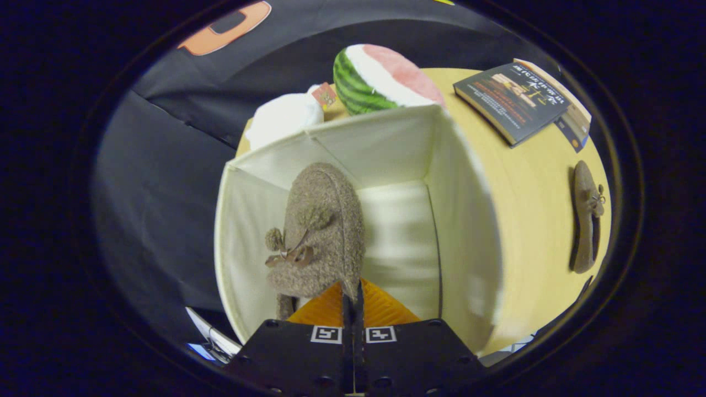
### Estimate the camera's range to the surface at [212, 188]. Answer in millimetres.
558 millimetres

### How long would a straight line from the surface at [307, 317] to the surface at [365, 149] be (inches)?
5.6 inches

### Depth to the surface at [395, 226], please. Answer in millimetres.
225 millimetres

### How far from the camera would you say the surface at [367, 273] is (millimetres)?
217 millimetres

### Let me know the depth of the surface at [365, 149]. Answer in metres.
0.139 metres

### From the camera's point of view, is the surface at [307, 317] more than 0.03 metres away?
Yes

